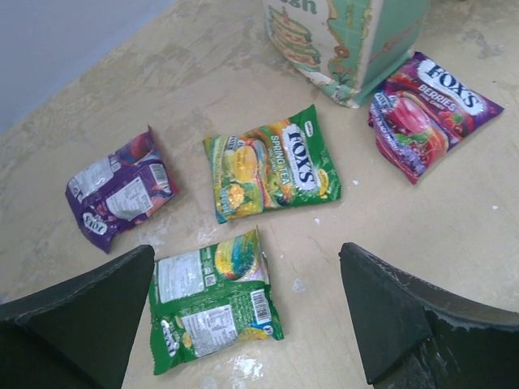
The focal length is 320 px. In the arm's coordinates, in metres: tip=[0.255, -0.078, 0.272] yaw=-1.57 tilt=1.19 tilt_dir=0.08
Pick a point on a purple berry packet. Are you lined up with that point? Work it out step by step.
Purple berry packet: at (122, 190)
Spot straight below the gripper: (294, 289)
Gap right in the image ~ -0.231 m
Gap up in the image ~ 0.132 m
Image right, in the arm's axes = (cos(yaw), sin(yaw)) = (cos(-1.57), sin(-1.57)) = (0.001, -1.000)
Image up, in the arm's axes = (-sin(yaw), cos(yaw)) = (1.000, 0.001)
Move = gap right * image right + gap up * image up = -0.231 * (0.001, -1.000) + 0.132 * (1.000, 0.001) = (0.132, 0.231) m
Goal = tip + move = (0.255, -0.078) + (0.132, 0.231) = (0.387, 0.153) m
Length of the move = sqrt(0.132**2 + 0.231**2) = 0.266 m
Lined up (within 0.02 m)? 0.266 >= 0.02, so no
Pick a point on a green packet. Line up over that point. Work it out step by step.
Green packet: at (212, 304)
Spot straight below the gripper: (294, 289)
Gap right in the image ~ -0.092 m
Gap up in the image ~ -0.018 m
Image right, in the arm's axes = (cos(yaw), sin(yaw)) = (cos(-1.57), sin(-1.57)) = (0.001, -1.000)
Image up, in the arm's axes = (-sin(yaw), cos(yaw)) = (1.000, 0.001)
Move = gap right * image right + gap up * image up = -0.092 * (0.001, -1.000) + (-0.018) * (1.000, 0.001) = (-0.018, 0.092) m
Goal = tip + move = (0.255, -0.078) + (-0.018, 0.092) = (0.237, 0.014) m
Length of the move = sqrt((-0.018)**2 + 0.092**2) = 0.094 m
Lined up before moving (within 0.02 m)? 0.094 >= 0.02, so no
